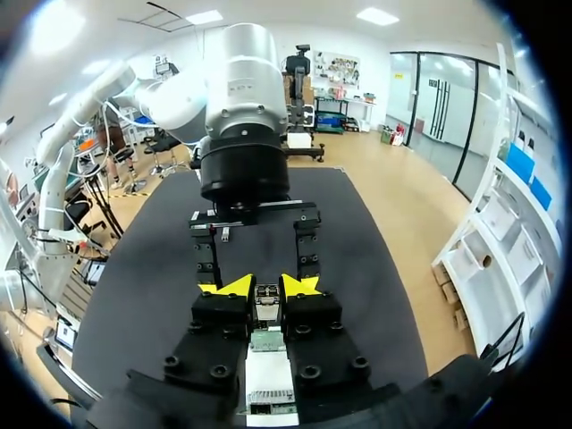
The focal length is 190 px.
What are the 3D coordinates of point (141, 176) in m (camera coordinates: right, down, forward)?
(-2.077, -0.502, 2.398)

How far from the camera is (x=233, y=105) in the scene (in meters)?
0.161

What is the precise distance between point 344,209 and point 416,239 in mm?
1336

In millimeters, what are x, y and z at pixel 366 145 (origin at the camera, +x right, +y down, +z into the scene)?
(1651, -1133, 2955)

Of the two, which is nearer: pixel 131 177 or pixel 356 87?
pixel 131 177

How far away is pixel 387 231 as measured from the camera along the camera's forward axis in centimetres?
138.2

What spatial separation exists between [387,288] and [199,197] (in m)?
0.528

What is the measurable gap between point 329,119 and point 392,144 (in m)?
1.399

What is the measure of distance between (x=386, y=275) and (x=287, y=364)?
0.820 ft

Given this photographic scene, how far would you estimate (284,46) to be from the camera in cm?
254.6

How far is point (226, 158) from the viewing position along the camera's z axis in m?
0.127

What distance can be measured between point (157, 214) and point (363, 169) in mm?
2348

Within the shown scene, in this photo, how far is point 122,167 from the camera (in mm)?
2710

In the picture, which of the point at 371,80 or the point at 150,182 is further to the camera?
the point at 371,80

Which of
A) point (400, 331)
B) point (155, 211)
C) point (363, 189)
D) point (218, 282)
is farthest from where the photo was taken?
point (363, 189)

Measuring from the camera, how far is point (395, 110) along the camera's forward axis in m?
3.234

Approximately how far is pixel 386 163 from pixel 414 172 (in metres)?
0.474

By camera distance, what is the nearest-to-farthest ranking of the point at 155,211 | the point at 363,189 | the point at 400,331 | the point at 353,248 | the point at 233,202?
1. the point at 233,202
2. the point at 400,331
3. the point at 353,248
4. the point at 155,211
5. the point at 363,189

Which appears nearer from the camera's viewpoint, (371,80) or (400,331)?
(400,331)

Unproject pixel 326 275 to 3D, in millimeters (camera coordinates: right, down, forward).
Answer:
(98, 126, 330)

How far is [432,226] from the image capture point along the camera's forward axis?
1373 mm

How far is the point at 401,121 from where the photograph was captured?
3.170 m

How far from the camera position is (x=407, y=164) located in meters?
2.396
